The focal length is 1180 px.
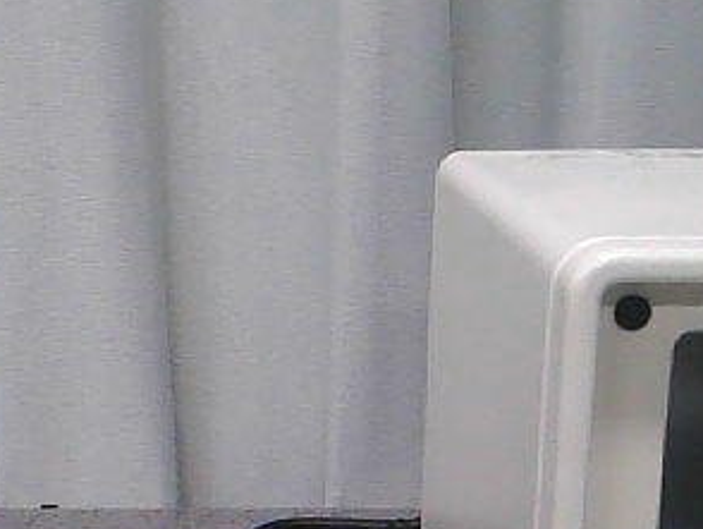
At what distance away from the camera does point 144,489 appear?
0.628 meters

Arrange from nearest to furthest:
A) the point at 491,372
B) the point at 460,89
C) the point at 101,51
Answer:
the point at 491,372 → the point at 101,51 → the point at 460,89

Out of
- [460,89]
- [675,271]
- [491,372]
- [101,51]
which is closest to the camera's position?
[675,271]

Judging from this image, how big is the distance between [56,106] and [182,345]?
14.6 centimetres

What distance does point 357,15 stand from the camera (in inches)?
22.70

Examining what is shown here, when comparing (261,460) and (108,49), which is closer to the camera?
(108,49)

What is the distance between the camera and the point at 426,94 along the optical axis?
0.593 m

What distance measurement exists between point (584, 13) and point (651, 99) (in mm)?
56

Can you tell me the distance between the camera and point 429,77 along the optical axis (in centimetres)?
59.2

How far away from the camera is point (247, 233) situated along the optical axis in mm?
624

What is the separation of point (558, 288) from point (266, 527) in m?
0.346

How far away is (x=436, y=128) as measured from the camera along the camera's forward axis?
599 mm

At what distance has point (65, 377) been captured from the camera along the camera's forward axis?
611 mm

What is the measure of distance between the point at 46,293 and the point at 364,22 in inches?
8.30

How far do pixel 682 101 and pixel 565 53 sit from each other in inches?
2.63

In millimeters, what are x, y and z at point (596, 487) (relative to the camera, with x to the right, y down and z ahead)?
(54, 49, 265)

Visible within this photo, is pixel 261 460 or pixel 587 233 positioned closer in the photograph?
pixel 587 233

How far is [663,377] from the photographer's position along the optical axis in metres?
0.261

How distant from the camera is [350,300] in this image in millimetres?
610

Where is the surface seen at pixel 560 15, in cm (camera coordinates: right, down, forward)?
(10.4, -12.5, 61.5)

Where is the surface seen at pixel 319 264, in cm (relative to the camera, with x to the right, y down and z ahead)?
(-1.7, 0.0, 62.6)

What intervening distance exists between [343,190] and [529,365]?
323 mm

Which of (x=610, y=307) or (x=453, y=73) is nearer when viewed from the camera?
(x=610, y=307)
